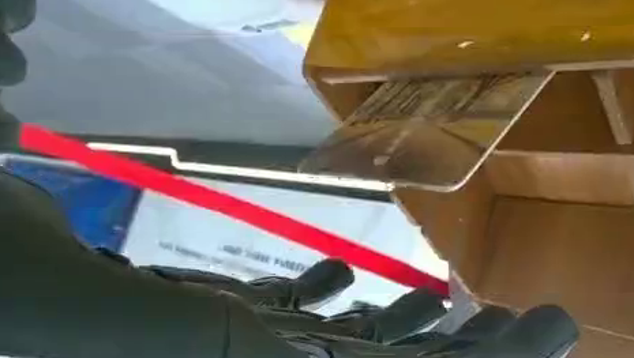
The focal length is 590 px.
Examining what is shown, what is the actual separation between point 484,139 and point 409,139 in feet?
0.069

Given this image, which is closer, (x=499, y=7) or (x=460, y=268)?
(x=499, y=7)

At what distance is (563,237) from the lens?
0.797 feet

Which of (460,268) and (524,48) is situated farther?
(460,268)

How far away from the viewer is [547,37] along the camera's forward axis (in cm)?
13.2

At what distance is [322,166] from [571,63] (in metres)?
0.065

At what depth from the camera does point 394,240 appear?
328.6 centimetres

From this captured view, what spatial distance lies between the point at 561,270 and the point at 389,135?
0.135 m

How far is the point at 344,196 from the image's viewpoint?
363.2cm

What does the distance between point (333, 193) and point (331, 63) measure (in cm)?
351.5

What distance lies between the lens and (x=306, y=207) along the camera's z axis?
12.673 feet

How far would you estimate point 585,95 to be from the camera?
6.02 inches

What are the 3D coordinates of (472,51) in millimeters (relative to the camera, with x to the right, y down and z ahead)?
(41, -34, 150)

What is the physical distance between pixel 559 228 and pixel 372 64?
0.417ft

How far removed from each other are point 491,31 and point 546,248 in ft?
0.439

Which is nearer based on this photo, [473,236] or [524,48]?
[524,48]

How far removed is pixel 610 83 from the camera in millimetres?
128

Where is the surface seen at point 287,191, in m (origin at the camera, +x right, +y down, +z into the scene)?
(-0.183, 0.079, 4.024)

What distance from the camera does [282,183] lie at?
4079 millimetres

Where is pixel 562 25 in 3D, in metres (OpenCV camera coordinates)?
(0.057, -0.036, 0.130)

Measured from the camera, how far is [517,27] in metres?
0.140
